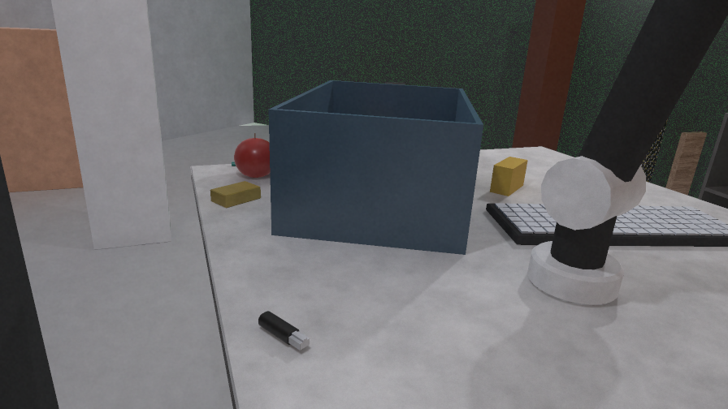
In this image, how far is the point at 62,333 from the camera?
162.5cm

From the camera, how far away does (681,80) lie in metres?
0.415

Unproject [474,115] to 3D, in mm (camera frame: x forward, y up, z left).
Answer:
(605, 115, -144)

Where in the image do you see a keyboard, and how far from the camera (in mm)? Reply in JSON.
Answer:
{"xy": [627, 226], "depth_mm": 685}

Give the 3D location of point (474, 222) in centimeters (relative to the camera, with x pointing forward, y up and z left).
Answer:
(71.1, -2.8, -16.8)

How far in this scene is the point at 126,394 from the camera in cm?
137.7

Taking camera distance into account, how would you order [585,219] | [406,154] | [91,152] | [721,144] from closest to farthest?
[585,219] → [406,154] → [721,144] → [91,152]

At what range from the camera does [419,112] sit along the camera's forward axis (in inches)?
36.17

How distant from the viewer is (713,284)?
1.848 feet

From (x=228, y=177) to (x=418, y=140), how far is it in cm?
43.5

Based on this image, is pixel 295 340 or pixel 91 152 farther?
pixel 91 152

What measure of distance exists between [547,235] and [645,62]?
28.2 centimetres

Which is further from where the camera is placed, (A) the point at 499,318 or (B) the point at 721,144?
(B) the point at 721,144

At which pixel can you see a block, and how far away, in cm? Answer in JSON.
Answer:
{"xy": [235, 194], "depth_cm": 72.3}

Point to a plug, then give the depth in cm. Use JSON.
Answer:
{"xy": [283, 330], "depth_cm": 41.7}

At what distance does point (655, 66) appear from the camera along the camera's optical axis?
1.355ft

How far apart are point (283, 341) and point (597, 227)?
34.0cm

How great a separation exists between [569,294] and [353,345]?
9.63 inches

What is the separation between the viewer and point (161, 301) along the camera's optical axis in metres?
1.841

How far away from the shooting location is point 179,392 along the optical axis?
1.397 meters
